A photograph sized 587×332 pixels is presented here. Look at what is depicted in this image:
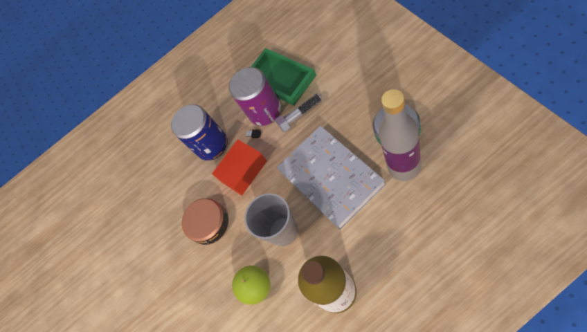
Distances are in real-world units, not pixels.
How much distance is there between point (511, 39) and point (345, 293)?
1365 millimetres

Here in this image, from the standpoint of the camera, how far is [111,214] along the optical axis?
0.984 m

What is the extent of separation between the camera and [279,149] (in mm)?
935

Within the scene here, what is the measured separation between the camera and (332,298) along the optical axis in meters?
0.671

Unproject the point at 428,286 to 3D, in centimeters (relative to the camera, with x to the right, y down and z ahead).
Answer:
(21.7, 19.4, 75.3)

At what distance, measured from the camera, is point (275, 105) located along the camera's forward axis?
93.4 cm

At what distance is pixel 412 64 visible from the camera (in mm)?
927

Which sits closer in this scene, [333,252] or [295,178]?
[333,252]

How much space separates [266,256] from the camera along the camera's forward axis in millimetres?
851

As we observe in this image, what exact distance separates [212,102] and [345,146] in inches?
13.09

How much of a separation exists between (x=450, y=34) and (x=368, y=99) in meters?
1.013

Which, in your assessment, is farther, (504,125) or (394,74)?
(394,74)

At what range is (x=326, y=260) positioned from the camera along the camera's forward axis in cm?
68.5

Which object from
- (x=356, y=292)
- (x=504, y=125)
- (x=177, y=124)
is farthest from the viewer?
(x=177, y=124)

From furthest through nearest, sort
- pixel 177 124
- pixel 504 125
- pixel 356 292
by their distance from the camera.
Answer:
pixel 177 124 > pixel 504 125 > pixel 356 292

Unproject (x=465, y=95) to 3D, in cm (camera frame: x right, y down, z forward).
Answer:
(31.9, -13.0, 86.9)

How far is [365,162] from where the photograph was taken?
2.859ft

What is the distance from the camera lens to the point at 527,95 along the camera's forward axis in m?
0.836

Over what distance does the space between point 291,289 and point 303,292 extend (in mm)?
137

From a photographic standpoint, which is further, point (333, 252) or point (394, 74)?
point (394, 74)

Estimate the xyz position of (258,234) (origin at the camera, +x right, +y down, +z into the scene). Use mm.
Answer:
(-59, 117, 797)

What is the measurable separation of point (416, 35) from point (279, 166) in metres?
0.388

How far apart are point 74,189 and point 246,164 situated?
42.6cm
